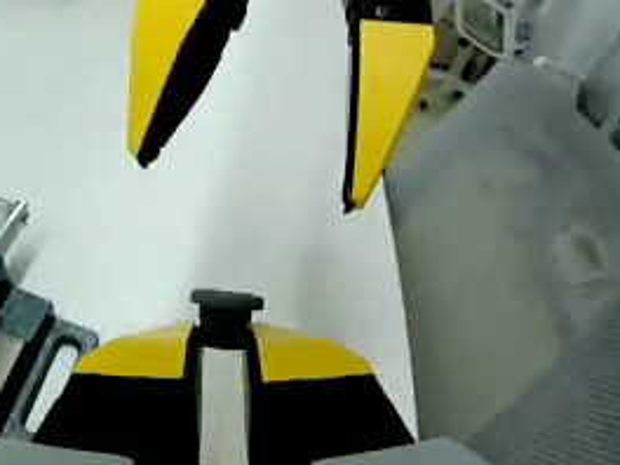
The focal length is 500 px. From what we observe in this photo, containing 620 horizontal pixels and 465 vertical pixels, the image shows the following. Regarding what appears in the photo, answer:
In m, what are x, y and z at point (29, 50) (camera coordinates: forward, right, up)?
(0.440, -0.297, 0.186)

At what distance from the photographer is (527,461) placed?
0.244 meters

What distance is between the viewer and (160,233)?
337 millimetres

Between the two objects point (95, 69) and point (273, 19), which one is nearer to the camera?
point (95, 69)

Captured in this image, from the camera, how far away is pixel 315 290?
351mm

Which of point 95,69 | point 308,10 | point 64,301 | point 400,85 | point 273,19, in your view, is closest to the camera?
point 400,85

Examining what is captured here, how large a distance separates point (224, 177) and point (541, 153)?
255 mm

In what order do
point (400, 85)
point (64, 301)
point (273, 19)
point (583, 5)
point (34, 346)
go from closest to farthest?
point (400, 85), point (34, 346), point (64, 301), point (273, 19), point (583, 5)

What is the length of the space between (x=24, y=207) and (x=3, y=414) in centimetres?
12.5

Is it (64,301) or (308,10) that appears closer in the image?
(64,301)

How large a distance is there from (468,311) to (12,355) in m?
0.283

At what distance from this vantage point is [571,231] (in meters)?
0.303

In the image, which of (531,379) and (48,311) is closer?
(48,311)

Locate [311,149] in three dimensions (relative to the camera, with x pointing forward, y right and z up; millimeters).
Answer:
(486, 1, 82)

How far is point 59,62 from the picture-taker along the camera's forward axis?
0.445 meters

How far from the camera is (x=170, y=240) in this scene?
1.099 feet

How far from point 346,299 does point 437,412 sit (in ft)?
0.346

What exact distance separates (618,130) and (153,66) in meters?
1.937

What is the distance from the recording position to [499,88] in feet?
1.289

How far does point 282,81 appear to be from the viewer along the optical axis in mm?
575

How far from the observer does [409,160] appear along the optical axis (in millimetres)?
461

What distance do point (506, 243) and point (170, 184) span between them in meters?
0.257

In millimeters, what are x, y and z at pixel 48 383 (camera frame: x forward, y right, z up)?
(224, -128, -86)
